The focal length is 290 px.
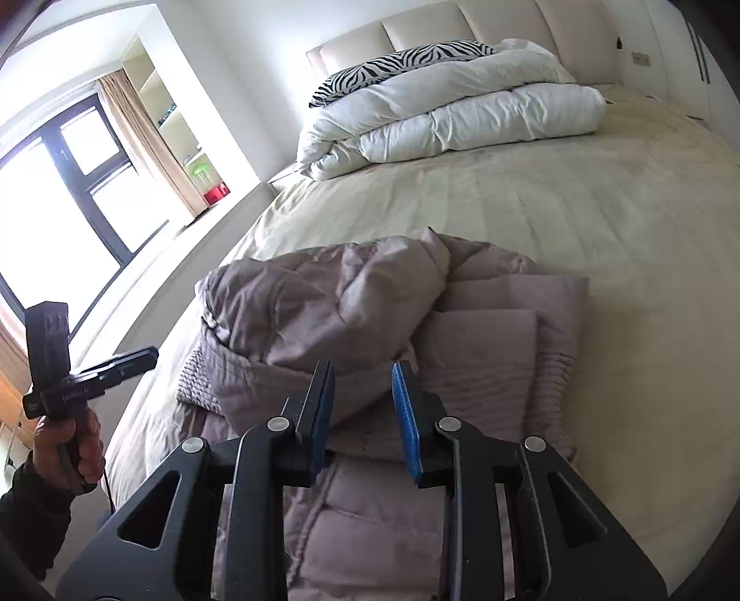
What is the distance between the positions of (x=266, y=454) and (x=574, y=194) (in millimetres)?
532

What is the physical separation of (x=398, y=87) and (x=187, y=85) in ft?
5.45

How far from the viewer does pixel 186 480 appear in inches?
2.00

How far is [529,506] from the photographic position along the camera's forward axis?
0.154 ft

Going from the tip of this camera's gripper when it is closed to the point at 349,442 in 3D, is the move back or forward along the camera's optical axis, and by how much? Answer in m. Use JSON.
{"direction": "forward", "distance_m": 0.077}

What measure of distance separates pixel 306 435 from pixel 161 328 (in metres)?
1.42

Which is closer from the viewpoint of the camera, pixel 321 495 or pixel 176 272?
pixel 321 495

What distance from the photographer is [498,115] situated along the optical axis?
1.815 ft

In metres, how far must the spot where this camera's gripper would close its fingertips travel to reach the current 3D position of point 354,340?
0.07

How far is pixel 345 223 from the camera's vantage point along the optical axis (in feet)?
1.94

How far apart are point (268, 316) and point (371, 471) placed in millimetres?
153

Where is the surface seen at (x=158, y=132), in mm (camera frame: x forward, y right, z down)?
(1607, -1646, -1358)

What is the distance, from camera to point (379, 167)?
794 millimetres

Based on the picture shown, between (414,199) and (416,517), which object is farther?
(414,199)

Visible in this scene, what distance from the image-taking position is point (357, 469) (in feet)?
0.70

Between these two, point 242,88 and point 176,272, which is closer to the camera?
point 176,272

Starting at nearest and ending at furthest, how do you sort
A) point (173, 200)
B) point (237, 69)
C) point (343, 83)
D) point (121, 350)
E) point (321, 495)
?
1. point (321, 495)
2. point (343, 83)
3. point (121, 350)
4. point (237, 69)
5. point (173, 200)

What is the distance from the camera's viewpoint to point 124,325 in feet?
3.46

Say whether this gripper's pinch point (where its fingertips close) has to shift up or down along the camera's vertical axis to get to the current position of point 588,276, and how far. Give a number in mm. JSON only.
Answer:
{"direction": "up", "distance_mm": 65}

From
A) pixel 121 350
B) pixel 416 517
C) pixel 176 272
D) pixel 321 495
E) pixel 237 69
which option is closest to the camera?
pixel 416 517

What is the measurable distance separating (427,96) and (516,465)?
0.81 m

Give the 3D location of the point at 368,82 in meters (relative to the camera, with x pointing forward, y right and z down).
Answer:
(0.659, 0.016, -0.627)

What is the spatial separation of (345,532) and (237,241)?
5.417 ft

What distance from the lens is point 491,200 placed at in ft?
1.48

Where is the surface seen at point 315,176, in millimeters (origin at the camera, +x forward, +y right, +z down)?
(896, -158, -415)

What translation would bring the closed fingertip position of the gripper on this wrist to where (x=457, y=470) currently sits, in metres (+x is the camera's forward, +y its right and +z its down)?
(-0.070, 0.022, 0.005)

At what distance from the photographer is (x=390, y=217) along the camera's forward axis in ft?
1.78
